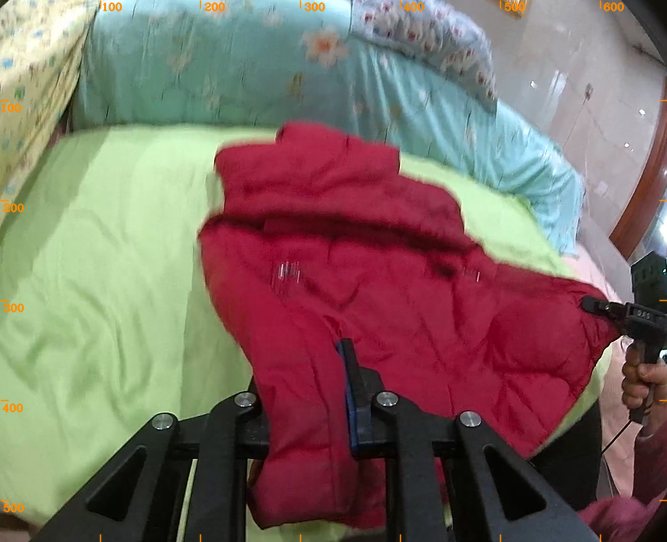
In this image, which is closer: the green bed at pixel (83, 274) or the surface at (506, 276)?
the green bed at pixel (83, 274)

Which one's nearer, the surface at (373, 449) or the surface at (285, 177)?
the surface at (373, 449)

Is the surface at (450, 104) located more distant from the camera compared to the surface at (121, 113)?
yes

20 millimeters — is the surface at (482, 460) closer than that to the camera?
no

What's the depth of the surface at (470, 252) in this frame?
442 millimeters

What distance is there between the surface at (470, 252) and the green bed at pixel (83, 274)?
571 millimeters

